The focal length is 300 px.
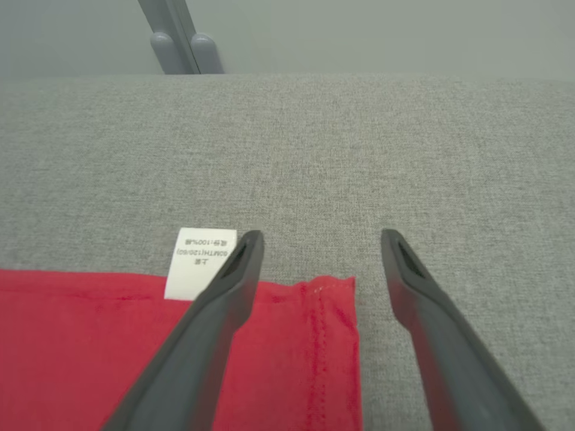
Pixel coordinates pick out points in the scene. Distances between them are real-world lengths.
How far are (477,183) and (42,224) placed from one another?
239mm

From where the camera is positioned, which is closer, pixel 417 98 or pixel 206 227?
pixel 206 227

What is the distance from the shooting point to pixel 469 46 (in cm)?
44.0

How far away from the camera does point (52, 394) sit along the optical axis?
0.12m

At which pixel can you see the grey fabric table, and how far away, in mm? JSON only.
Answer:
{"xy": [345, 149], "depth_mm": 180}

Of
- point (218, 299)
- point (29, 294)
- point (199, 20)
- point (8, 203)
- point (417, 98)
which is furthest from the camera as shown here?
point (199, 20)

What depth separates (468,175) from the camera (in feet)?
0.54

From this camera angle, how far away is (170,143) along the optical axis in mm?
189

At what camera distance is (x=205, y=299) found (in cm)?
7.7

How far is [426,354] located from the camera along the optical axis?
68 millimetres

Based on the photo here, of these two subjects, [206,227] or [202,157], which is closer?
[206,227]

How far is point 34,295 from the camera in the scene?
0.14m

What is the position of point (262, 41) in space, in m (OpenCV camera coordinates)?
(-0.040, -0.279, 0.474)

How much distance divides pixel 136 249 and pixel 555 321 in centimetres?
19.9

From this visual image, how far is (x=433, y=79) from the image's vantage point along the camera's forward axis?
21.8 centimetres

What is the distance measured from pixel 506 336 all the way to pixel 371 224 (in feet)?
0.25

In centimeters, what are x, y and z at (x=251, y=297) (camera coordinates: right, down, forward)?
(-1.1, 2.5, 9.0)

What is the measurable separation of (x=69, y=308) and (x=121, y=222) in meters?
0.05
